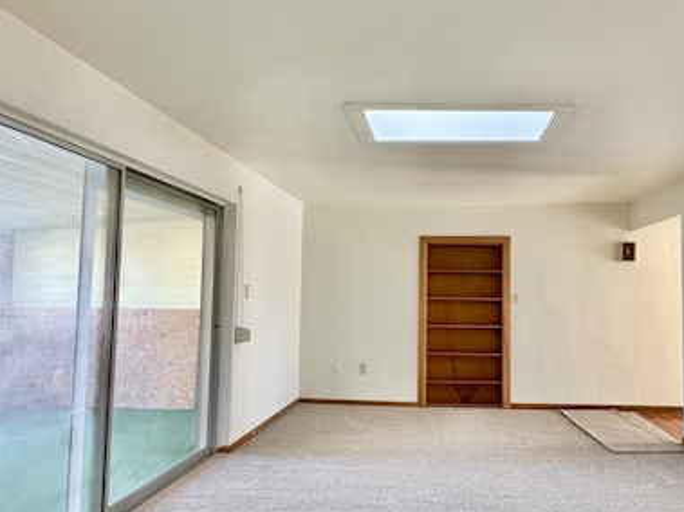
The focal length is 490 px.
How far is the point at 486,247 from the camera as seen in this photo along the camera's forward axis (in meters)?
5.50

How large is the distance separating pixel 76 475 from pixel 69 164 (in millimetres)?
1477

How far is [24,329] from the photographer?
91.8 inches

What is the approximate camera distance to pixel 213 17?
1.94m

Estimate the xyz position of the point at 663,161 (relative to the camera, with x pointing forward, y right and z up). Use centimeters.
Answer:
(328, 240, 71)

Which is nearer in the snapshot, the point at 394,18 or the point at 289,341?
the point at 394,18

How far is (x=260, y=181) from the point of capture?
177 inches

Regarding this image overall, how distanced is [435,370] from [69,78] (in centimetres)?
438

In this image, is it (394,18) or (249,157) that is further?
(249,157)

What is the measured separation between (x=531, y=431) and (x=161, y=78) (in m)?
3.88

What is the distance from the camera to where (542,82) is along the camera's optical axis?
218 centimetres

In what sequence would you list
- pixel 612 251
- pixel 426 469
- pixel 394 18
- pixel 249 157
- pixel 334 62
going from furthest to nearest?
1. pixel 612 251
2. pixel 249 157
3. pixel 426 469
4. pixel 334 62
5. pixel 394 18

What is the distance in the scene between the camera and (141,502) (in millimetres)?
2983

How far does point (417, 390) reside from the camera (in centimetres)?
527

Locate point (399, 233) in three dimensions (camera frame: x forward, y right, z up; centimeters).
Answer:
(544, 69, 25)

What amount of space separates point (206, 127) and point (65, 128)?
3.16ft

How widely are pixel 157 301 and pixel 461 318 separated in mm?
3399

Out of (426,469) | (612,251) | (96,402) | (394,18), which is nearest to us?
(394,18)

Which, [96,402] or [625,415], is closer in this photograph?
[96,402]

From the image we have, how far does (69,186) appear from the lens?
2.57 metres

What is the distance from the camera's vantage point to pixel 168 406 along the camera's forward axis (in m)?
3.42

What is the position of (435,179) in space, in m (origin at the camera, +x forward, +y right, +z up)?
(4.21, 0.85, 0.67)

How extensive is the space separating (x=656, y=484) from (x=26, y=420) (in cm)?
346
